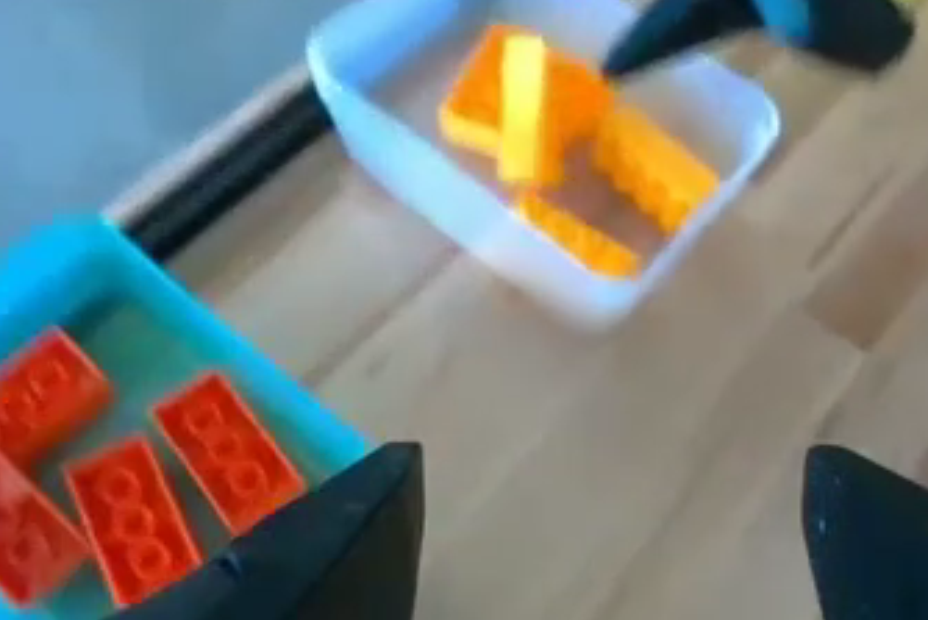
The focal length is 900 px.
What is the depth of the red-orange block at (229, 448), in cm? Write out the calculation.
Actual size ≈ 3.2 cm
Edges: (191, 475), (262, 426)
Size in the image = sqrt((262 - 191)^2 + (475 - 426)^2) = 86 px
Depth = focal length * actual size / size in the image = 900 * 3.2 / 86 = 33.5 cm
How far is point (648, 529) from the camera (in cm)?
37.4
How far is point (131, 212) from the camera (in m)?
0.409
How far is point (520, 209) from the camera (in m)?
0.415
